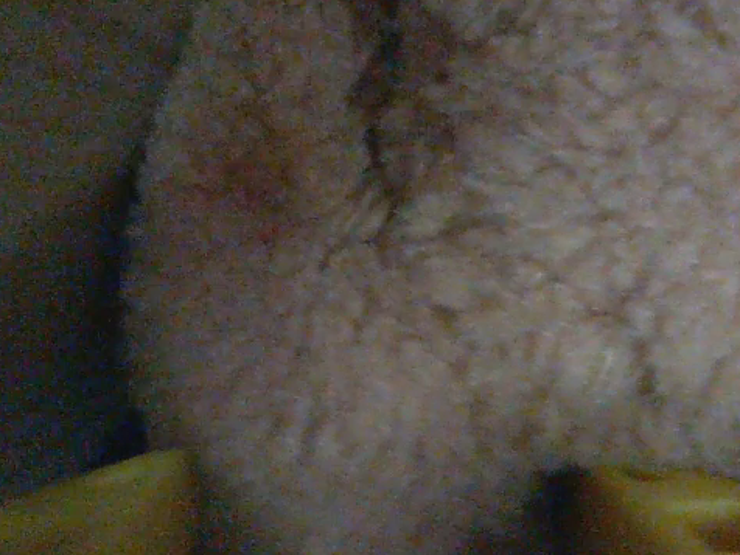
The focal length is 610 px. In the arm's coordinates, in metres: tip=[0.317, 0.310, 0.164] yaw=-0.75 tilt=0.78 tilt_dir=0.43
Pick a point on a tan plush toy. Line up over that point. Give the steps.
Tan plush toy: at (504, 179)
Where the gripper would land: (380, 471)
Gap right in the image ≈ 0.005 m
Gap up in the image ≈ 0.037 m
Image right, in the arm's axes = (cos(yaw), sin(yaw)) = (cos(-0.75), sin(-0.75)) = (0.732, -0.682)
Image up, in the arm's axes = (-sin(yaw), cos(yaw)) = (0.682, 0.732)
Move = gap right × image right + gap up × image up = 0.005 × (0.732, -0.682) + 0.037 × (0.682, 0.732) = (0.029, 0.024) m
Goal = tip + move = (0.317, 0.310) + (0.029, 0.024) = (0.346, 0.334) m
Length of the move = √(0.029² + 0.024²) = 0.038 m
Lined up before the move (within 0.02 m)? 0.038 ≥ 0.02, so no
